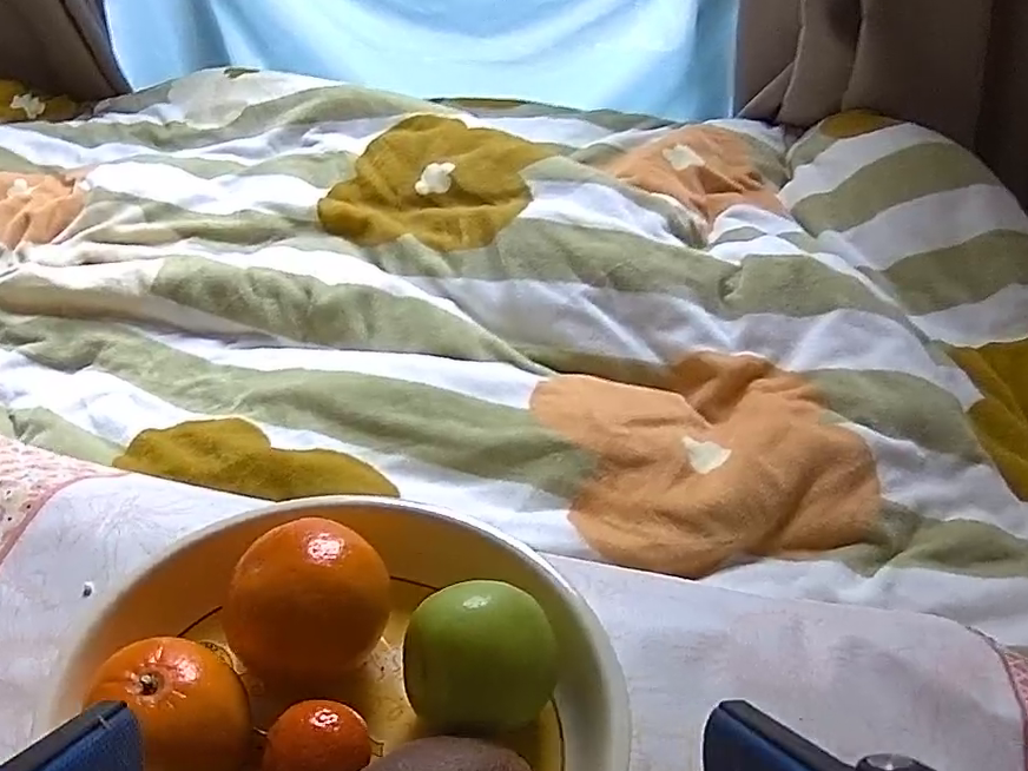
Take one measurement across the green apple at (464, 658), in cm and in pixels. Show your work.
Actual span ≈ 5.1 cm
Opposite edges: (403, 658), (560, 658)
Span in the image = 560 − 403 = 157 px
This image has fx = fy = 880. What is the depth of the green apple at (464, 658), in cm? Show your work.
Depth = focal length × actual span ÷ span in the image = 880 × 5.1 ÷ 157 = 28.6 cm
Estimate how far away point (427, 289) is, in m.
0.837
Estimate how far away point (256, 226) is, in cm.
94.5
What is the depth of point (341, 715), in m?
0.272
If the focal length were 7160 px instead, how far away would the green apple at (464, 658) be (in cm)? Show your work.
Depth = focal length × actual span ÷ span in the image = 7160 × 5.1 ÷ 157 = 232.6 cm
